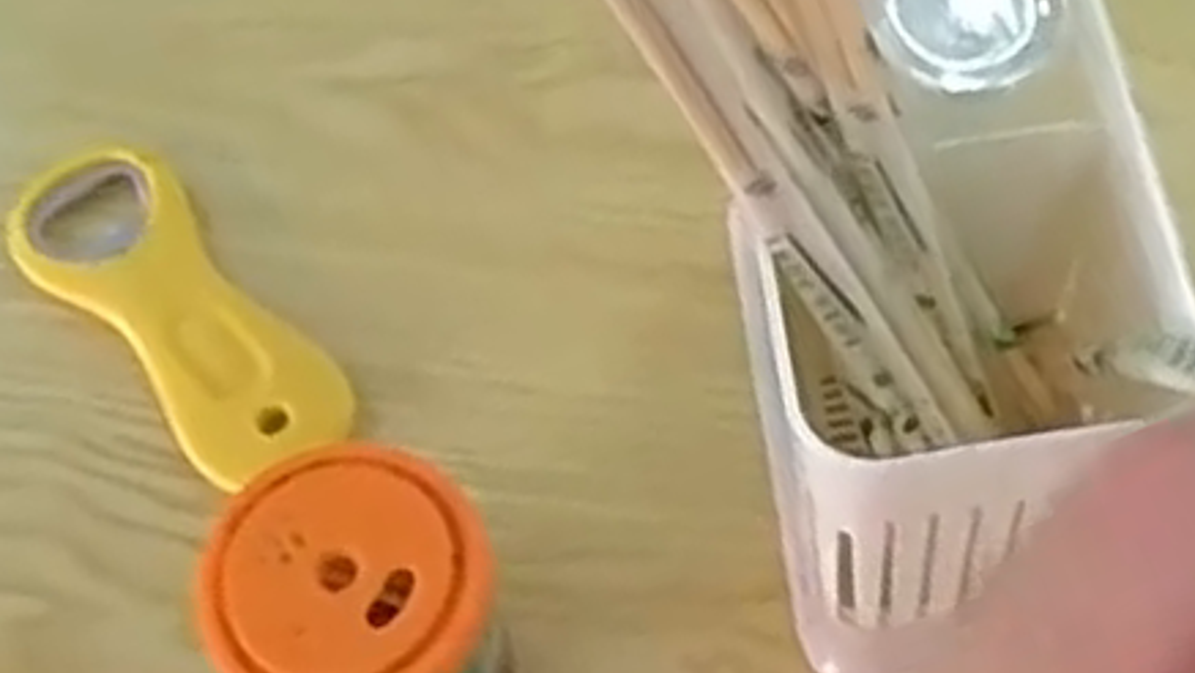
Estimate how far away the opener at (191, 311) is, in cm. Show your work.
Endpoints: (48, 168), (294, 457)
Physical size ~ 10.2 cm
Size in the image = sqrt((294 - 48)**2 + (457 - 168)**2) = 380 px
Focal length ~ 1780 px
Distance from the camera = focal length * physical size / size in the image = 1780 * 10.2 / 380 = 47.8 cm
